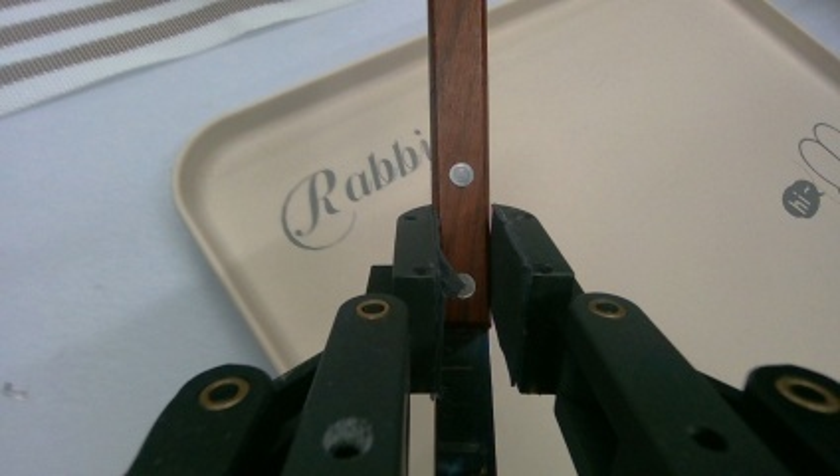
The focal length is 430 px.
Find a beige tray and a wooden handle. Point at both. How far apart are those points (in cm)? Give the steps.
Beige tray: at (662, 96), depth: about 24.8 cm
Wooden handle: at (464, 252), depth: about 9.8 cm
Difference across the image: about 15.7 cm
Depth difference = 24.8 - 9.8 = 15.0 cm
Total distance = sqrt(difference across the image^2 + depth difference^2) = sqrt(15.7^2 + 15.0^2) = 21.7 cm
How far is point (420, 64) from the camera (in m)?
0.220
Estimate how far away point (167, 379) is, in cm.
14.1
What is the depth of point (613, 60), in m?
0.253
